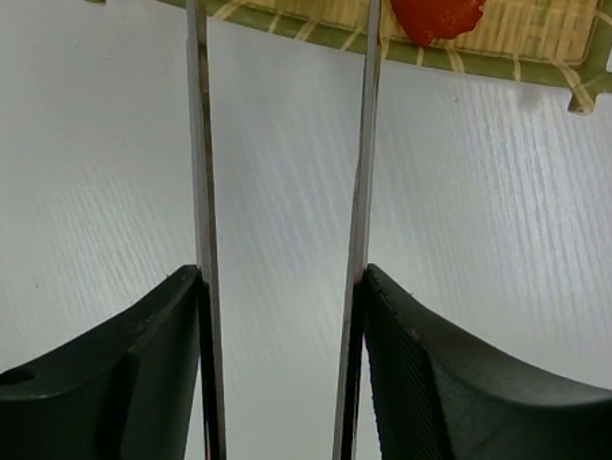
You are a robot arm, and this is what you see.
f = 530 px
distance from camera to point x=531, y=303 ... 0.256 m
closest between point x=339, y=212 and point x=426, y=18 ... Point x=426, y=18
point x=531, y=86 camera depth ... 0.231 m
point x=495, y=337 distance from viewpoint ... 0.261 m
point x=168, y=49 depth (from camera) ... 0.230 m
